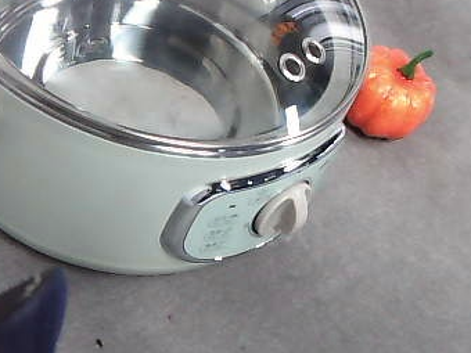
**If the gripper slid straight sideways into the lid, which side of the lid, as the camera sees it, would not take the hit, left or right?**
Left

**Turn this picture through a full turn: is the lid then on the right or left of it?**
Left

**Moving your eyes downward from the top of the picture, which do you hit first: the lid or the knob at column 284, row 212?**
The lid

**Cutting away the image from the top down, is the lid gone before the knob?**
Yes

